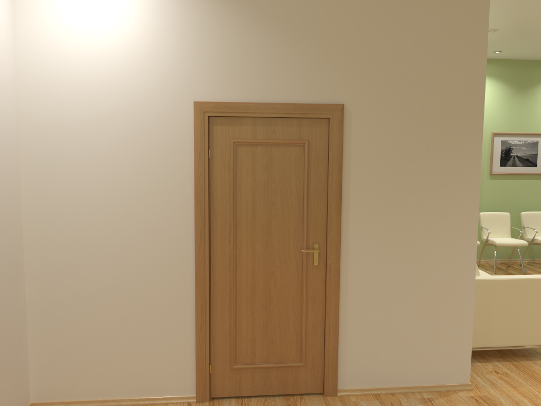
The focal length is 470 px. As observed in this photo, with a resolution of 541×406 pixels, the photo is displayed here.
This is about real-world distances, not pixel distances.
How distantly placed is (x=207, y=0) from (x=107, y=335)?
7.81ft

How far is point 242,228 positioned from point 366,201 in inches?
35.7

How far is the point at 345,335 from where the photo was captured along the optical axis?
3.43 meters

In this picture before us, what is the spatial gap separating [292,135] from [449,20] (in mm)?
1363

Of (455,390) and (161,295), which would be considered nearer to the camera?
(161,295)

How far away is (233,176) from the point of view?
3237 mm

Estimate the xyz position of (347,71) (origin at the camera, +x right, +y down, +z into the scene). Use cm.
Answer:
(54, -91, 324)

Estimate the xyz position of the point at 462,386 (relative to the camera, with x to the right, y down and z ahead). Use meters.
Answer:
(1.45, 1.39, 3.56)

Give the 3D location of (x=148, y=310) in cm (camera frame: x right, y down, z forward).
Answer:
(-85, 75, 327)

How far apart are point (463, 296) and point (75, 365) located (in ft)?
9.30

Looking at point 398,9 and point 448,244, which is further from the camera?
point 448,244

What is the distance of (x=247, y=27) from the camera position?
3143mm

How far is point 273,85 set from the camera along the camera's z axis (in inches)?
126

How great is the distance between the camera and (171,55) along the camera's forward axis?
3.11 meters

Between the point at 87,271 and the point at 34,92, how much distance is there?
4.04 ft

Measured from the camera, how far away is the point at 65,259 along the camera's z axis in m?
3.17

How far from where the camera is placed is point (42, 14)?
3006 mm

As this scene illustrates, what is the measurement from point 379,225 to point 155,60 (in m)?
1.92

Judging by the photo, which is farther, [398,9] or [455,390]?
[455,390]

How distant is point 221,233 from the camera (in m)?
3.27

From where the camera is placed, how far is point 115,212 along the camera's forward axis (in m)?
3.18
